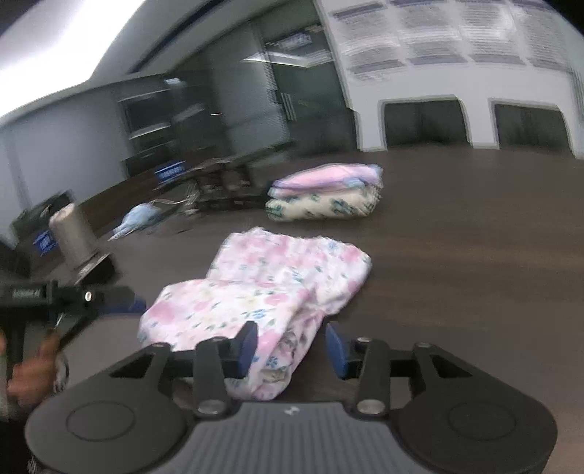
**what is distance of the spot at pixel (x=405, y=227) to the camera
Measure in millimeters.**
approximately 361 mm

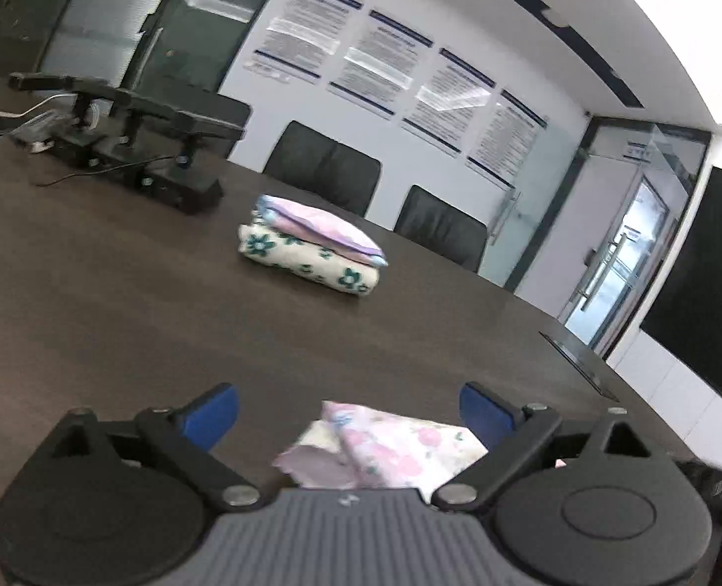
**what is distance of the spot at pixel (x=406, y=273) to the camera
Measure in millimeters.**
approximately 775 mm

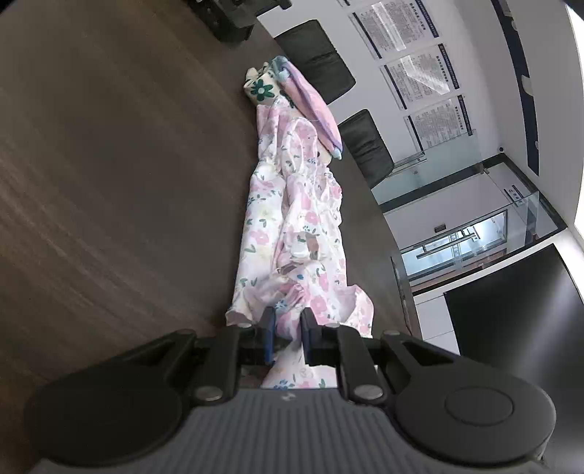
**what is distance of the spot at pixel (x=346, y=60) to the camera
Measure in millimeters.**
approximately 2413 mm

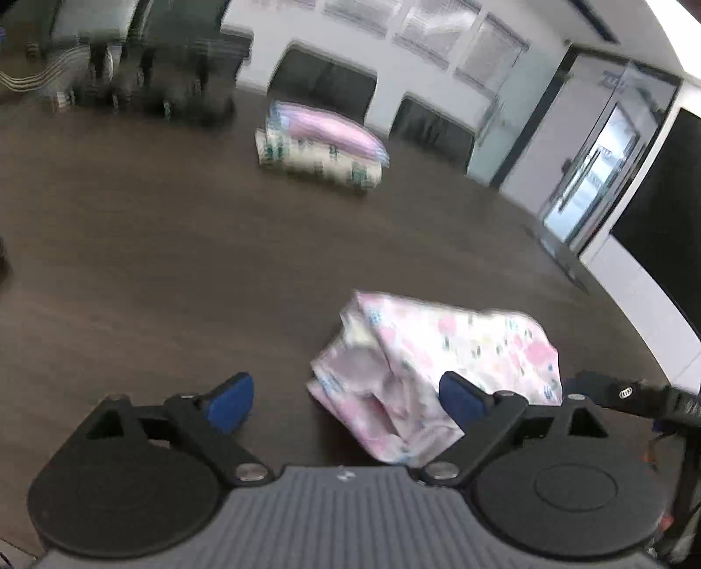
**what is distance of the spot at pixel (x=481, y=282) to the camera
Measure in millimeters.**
approximately 428 mm

